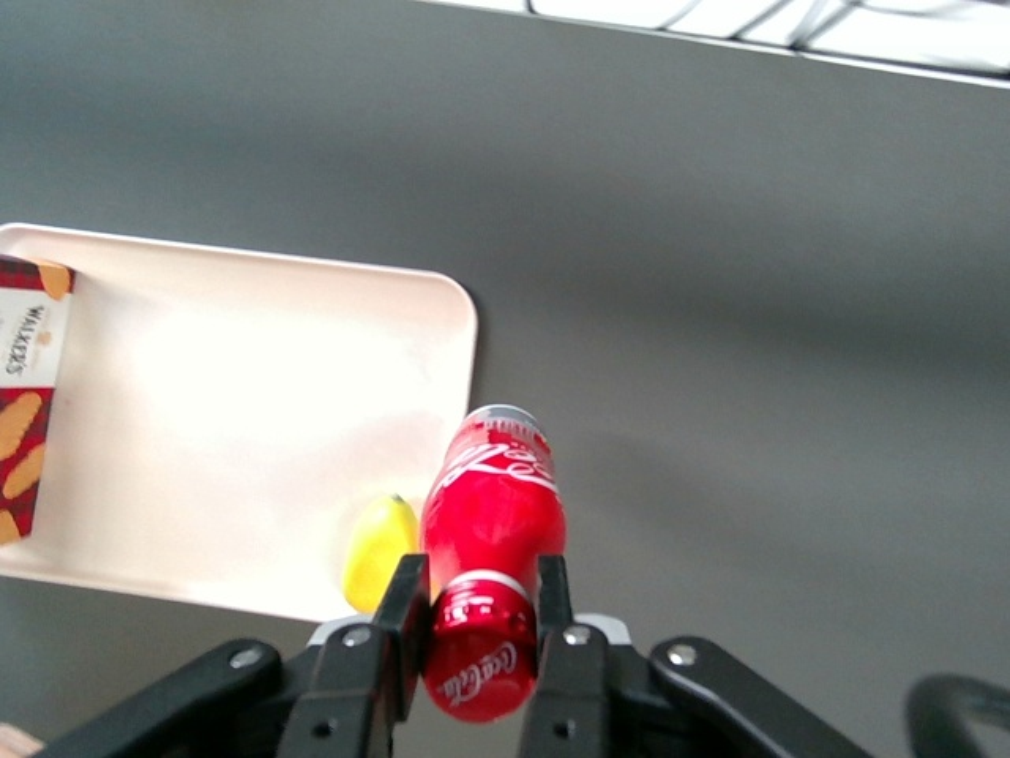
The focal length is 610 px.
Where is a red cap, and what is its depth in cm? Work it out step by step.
Location: (482, 648)
Endpoints: (480, 572), (480, 720)
Span in the image = 720 − 572 = 148 px
True span ≈ 3.1 cm
Depth = focal length × true span / span in the image = 610 × 3.1 / 148 = 12.8 cm
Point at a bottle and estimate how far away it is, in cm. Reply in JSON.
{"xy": [493, 514], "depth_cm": 16.7}
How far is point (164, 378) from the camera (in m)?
0.46
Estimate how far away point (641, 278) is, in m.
0.44
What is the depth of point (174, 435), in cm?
46.3
